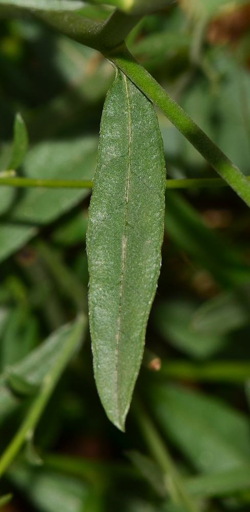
- From this vantage point, how far off is point (132, 237)? Answer in centimeters. Tell me briefly.
- I'd estimate 13.3 centimetres.
- Estimate the distance from the camera to the green leaf at (125, 242). Answer in centimeters. Tell me briefly.
- Close to 13.3 centimetres.
- depth of the leaf midrib at (122, 242)
Answer in centimeters. Tell me briefly.
- That's 13.3 centimetres.
- What's the camera's distance to point (120, 260)? Answer in centimeters. Tell me briefly.
- Maybe 13.2 centimetres.
